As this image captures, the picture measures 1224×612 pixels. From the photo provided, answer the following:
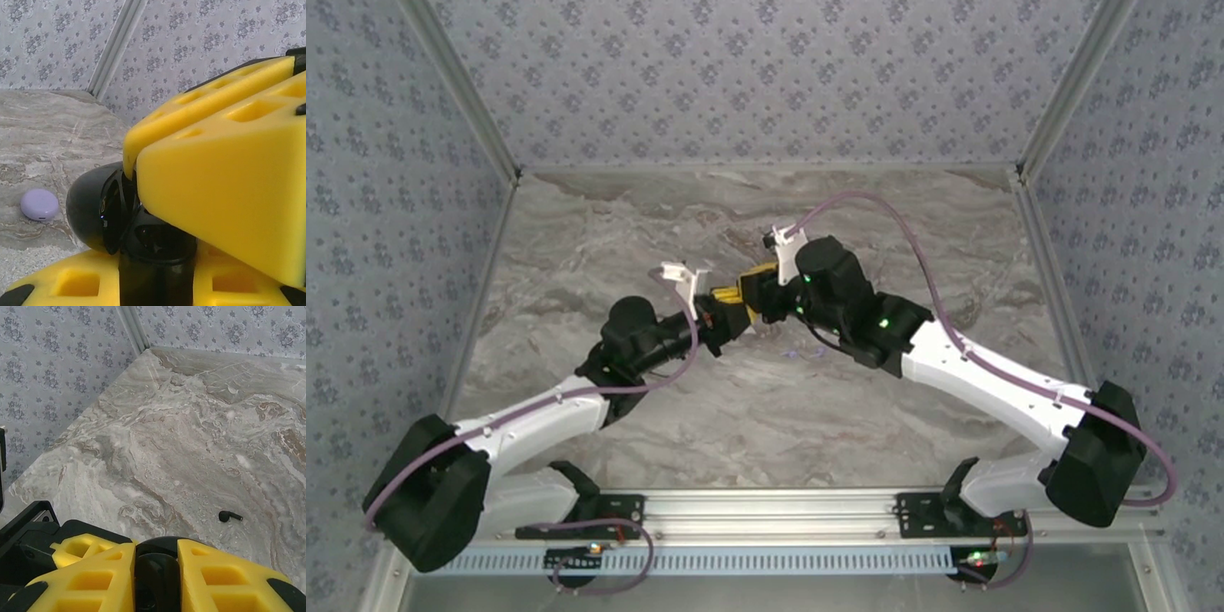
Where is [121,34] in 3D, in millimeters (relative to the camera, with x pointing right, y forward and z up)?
(-91, 798, 346)

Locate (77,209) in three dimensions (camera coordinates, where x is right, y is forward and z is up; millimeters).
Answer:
(-19, 69, -14)

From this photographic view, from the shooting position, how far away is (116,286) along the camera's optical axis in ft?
0.202

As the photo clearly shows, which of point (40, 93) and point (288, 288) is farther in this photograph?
point (40, 93)

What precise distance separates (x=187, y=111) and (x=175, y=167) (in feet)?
0.093

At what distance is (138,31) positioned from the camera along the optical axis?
790 mm

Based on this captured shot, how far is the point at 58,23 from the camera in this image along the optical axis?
0.636 m

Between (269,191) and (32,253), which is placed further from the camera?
(32,253)

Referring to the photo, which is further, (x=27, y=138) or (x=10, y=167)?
(x=27, y=138)

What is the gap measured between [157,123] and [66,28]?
0.683 m

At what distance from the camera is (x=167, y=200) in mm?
63

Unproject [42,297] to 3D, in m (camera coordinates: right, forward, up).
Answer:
(-0.023, 0.057, -0.030)

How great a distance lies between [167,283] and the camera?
66 millimetres

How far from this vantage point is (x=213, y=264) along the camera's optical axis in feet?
0.228

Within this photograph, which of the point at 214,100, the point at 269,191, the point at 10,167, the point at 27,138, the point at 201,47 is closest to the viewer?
the point at 269,191

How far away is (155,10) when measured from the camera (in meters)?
0.755

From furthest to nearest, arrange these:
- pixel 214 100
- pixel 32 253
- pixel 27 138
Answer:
1. pixel 27 138
2. pixel 32 253
3. pixel 214 100

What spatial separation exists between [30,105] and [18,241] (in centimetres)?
35.5

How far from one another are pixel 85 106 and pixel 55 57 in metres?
0.139

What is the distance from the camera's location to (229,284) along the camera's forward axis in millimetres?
68

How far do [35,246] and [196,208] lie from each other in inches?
13.08

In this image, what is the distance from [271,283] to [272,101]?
0.135ft

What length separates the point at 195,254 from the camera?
0.071 metres
